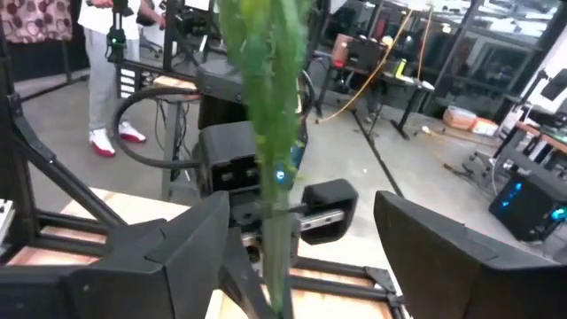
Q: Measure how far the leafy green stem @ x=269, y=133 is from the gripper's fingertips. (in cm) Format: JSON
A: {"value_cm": 3.2}
